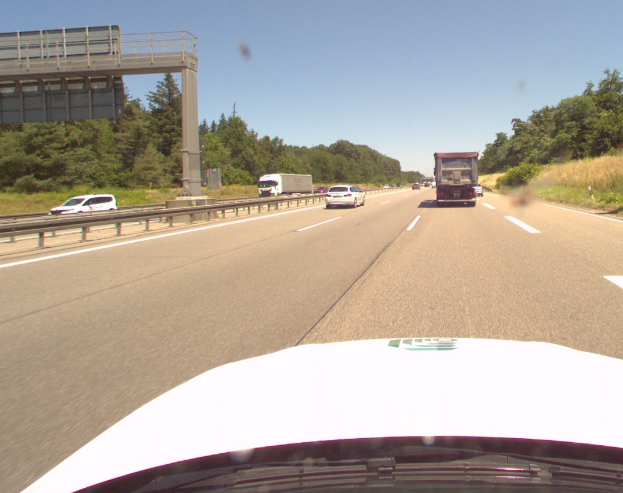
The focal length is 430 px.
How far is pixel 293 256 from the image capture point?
989 centimetres

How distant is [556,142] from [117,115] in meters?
60.1

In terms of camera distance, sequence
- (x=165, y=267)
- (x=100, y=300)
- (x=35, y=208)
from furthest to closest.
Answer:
1. (x=35, y=208)
2. (x=165, y=267)
3. (x=100, y=300)

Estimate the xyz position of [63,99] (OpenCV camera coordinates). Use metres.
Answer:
(-11.88, -7.40, 24.10)

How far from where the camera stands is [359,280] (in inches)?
272

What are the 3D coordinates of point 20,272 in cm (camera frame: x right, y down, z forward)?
(-532, 35, 1004)

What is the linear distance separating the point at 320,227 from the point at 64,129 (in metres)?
54.7

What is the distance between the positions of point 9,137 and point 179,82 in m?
40.1

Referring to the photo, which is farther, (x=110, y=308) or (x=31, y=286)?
(x=31, y=286)

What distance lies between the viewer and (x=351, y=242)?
37.9ft

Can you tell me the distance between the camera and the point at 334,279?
722 centimetres

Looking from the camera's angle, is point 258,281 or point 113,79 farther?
point 113,79

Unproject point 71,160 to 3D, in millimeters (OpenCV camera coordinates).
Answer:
(-25372, -9826, 54252)

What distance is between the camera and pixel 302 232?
48.1 feet

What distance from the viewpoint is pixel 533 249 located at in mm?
8716

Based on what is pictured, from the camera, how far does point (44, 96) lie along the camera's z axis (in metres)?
24.4

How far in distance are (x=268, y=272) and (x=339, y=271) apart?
4.15 feet

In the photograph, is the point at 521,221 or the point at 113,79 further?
the point at 113,79

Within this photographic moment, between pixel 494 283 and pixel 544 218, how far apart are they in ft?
38.5

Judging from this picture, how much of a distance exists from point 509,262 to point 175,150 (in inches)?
3175

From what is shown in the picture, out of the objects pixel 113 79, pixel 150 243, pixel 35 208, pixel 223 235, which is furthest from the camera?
pixel 35 208

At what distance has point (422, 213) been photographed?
2054 centimetres

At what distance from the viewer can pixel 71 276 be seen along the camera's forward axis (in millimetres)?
9065
